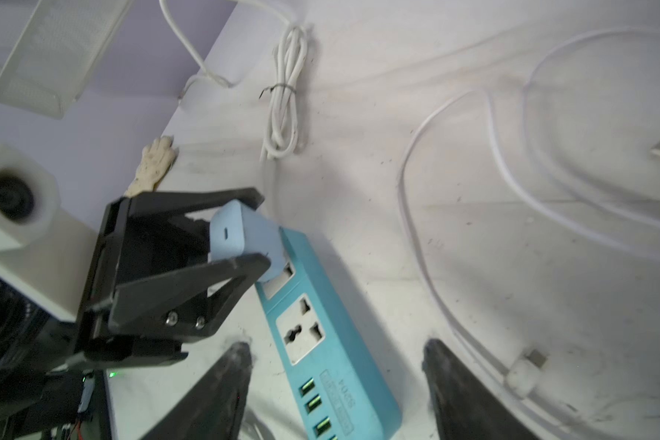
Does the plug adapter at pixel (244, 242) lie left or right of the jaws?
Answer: left
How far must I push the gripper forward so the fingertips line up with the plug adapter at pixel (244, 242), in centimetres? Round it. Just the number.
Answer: 7
